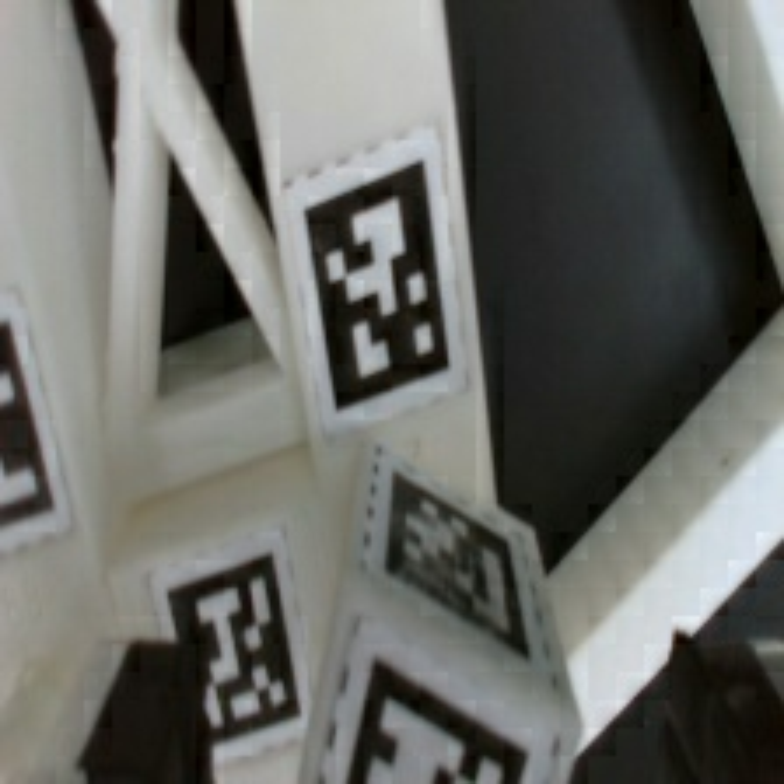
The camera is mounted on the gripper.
the square black-and-white tag at [376, 288] depth from viewpoint = 9.0 cm
the square black-and-white tag at [376, 288] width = 2.5 cm
